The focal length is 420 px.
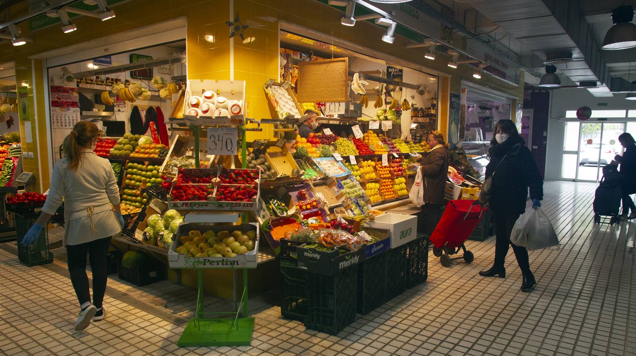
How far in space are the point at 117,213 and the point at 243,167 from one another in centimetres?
133

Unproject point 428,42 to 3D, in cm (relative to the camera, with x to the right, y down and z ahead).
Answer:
(212, -259, 805)

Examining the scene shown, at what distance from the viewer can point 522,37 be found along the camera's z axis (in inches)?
334

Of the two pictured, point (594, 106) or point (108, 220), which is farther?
point (594, 106)

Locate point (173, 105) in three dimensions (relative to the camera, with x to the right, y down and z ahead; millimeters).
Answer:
(-1826, -909, 5293)

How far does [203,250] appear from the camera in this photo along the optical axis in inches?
144

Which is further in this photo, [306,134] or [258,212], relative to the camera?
[306,134]

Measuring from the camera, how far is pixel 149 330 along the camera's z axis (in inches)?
150

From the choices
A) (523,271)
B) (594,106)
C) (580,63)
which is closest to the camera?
(523,271)

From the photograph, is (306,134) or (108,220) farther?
(306,134)

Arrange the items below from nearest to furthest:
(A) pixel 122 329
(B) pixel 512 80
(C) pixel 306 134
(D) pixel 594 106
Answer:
(A) pixel 122 329 → (C) pixel 306 134 → (B) pixel 512 80 → (D) pixel 594 106

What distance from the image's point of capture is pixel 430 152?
677 centimetres

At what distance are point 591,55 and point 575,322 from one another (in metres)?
10.2

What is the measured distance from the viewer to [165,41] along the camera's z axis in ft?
19.9

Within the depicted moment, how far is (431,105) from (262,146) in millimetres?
6409

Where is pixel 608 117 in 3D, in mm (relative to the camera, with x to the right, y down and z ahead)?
(12257, -2541, 17703)

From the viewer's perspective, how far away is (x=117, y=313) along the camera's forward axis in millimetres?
4184

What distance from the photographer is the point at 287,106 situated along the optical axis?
5.25m

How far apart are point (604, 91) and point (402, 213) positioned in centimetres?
1404

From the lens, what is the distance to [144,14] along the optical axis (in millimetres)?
5973

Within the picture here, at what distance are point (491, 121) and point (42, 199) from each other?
1413 cm

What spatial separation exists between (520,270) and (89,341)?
5300 millimetres

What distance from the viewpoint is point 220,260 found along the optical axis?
137 inches
